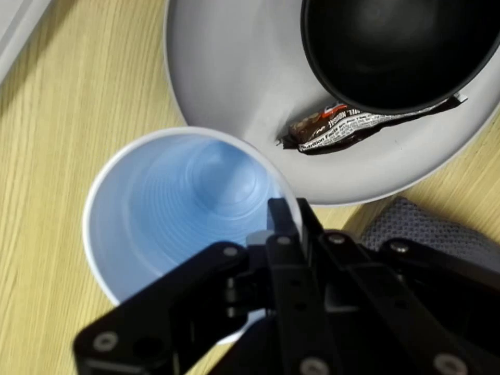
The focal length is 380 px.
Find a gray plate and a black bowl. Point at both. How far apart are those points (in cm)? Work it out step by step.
Gray plate: at (247, 89), depth: about 30.5 cm
Black bowl: at (397, 51), depth: about 27.7 cm
Difference in the image plane: about 10.9 cm
Depth difference = 30.5 - 27.7 = 2.8 cm
Straight-line distance = sqrt(difference in the image plane^2 + depth difference^2) = sqrt(10.9^2 + 2.8^2) = 11.3 cm
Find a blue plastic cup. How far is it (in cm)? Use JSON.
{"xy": [147, 196], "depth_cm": 20.8}
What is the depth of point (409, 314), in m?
0.084
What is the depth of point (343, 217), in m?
0.360
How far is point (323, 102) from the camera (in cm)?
30.9
